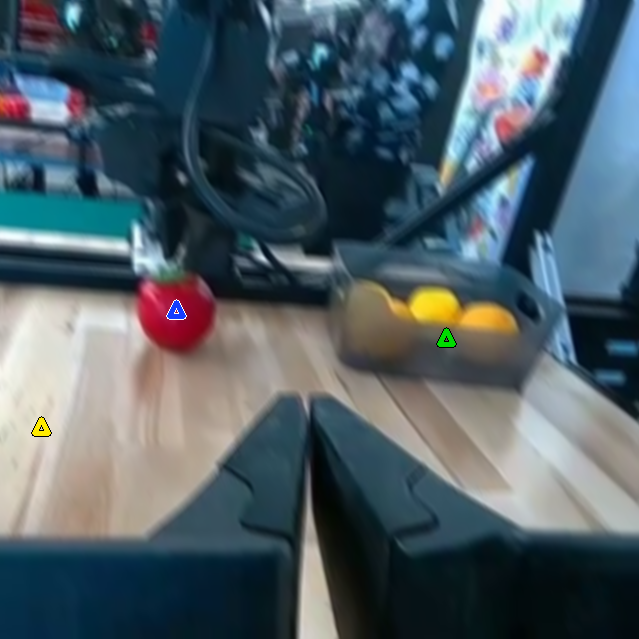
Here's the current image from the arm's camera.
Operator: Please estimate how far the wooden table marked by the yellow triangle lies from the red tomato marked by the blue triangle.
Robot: around 14.8 cm
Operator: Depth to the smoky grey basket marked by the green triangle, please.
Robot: around 50.4 cm
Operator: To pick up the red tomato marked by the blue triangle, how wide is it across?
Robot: around 6.7 cm
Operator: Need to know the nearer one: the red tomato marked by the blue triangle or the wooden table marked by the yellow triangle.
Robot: the wooden table
